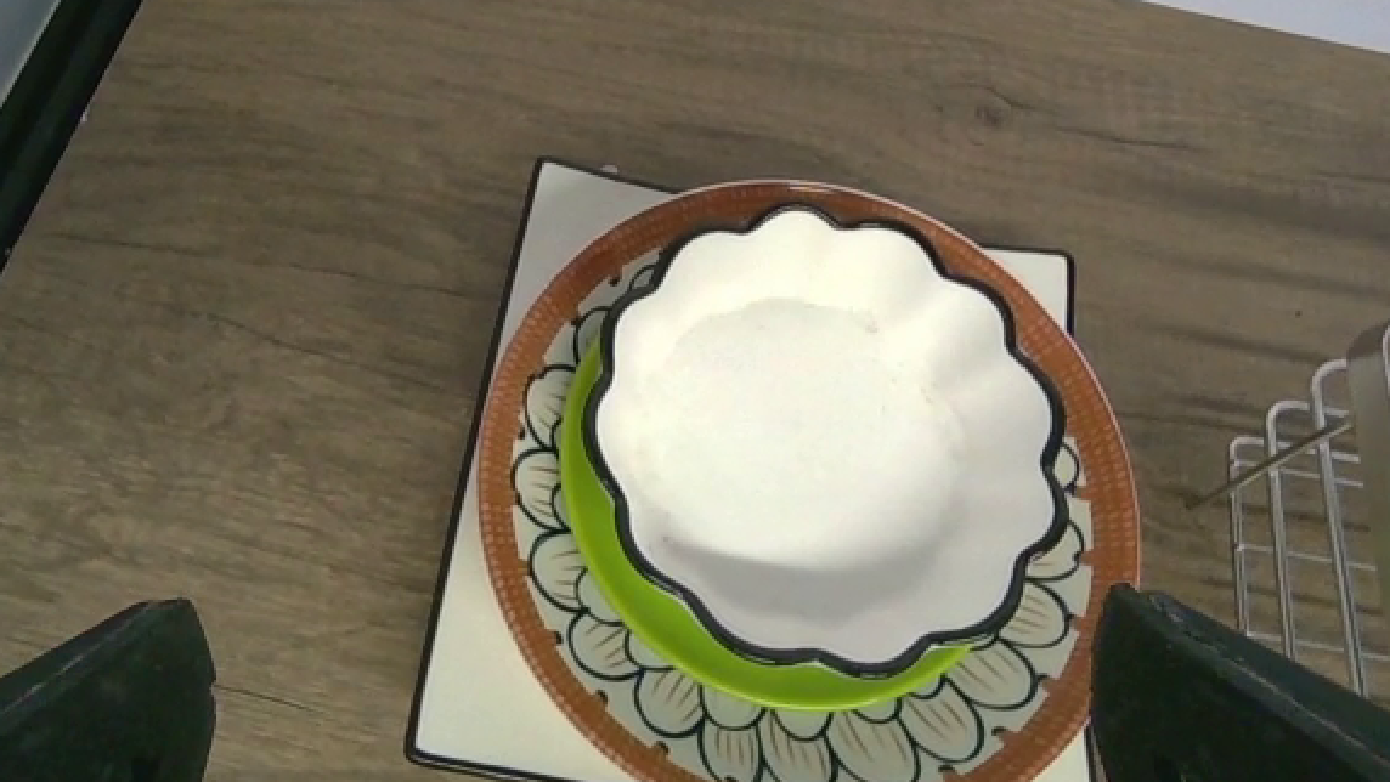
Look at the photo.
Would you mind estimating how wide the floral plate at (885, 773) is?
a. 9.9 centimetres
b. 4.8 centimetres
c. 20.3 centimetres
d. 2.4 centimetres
c.
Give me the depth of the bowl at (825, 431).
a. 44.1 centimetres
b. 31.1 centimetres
b.
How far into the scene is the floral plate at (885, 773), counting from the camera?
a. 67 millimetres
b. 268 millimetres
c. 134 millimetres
b.
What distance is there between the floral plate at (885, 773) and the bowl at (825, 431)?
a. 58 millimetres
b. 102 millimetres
b.
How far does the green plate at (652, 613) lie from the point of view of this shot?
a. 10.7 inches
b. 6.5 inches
a.
